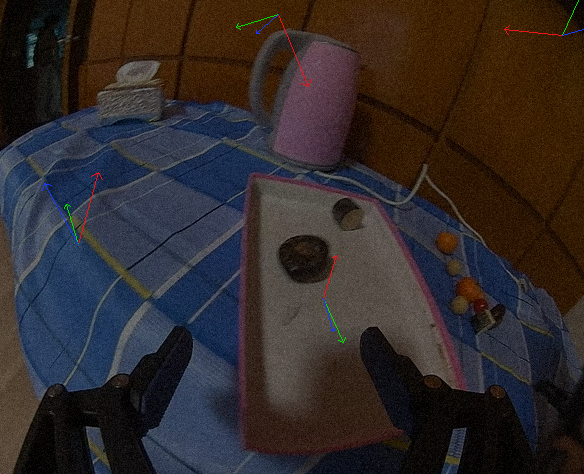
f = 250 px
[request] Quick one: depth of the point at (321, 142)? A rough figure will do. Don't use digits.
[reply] four hundred sixteen millimetres
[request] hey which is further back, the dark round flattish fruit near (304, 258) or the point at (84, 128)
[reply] the point at (84, 128)
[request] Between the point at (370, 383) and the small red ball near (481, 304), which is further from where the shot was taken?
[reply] the small red ball near (481, 304)
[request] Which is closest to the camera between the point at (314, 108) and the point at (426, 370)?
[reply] the point at (426, 370)
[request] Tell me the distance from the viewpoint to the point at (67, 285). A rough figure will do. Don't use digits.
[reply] one hundred seventy-one millimetres
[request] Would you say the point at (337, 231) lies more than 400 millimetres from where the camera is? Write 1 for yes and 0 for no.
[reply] 0
